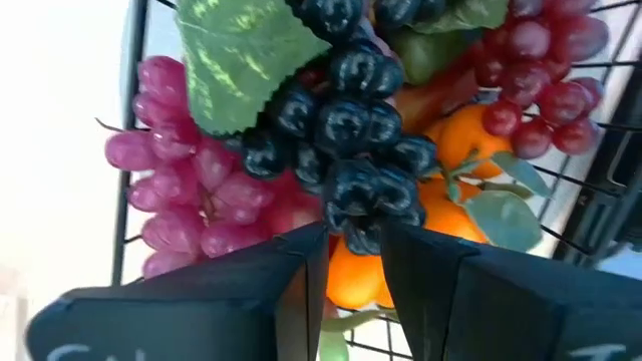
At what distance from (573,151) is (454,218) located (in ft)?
0.207

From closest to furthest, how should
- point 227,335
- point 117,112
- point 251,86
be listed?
point 227,335
point 251,86
point 117,112

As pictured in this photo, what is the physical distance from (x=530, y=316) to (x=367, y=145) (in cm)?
7.8

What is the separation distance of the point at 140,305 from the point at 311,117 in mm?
82

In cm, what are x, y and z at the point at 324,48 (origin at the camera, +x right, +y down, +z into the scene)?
(0.0, -4.3, 10.3)

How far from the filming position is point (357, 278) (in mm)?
165

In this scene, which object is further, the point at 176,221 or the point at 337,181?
the point at 176,221

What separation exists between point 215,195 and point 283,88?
5.9cm

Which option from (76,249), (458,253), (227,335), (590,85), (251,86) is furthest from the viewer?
(76,249)

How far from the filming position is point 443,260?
0.066m

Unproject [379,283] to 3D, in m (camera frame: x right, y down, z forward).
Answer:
(0.028, 0.051, 0.165)

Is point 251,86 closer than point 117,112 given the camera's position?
Yes

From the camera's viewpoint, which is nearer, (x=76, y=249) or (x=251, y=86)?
(x=251, y=86)

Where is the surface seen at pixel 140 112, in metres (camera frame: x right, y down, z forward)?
(-0.074, -0.028, 0.130)

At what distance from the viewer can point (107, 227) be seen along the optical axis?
300 millimetres

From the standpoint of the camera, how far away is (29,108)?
0.276m

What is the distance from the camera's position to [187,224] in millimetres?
136

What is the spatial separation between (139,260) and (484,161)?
30.5cm

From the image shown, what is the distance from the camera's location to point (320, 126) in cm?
10.7

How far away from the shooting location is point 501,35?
0.152m

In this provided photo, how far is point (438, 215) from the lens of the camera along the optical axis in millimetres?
168

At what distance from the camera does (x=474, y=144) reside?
172mm

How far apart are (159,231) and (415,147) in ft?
0.362
